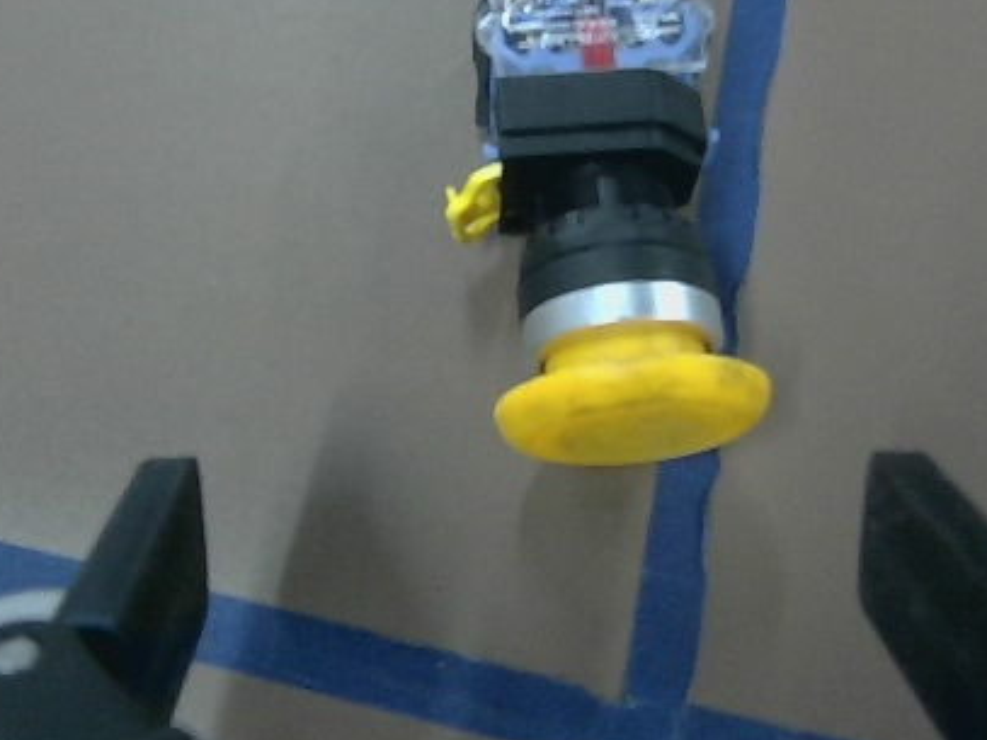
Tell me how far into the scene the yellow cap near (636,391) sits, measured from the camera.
14.8 centimeters.
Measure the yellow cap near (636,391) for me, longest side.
3.6 centimeters.
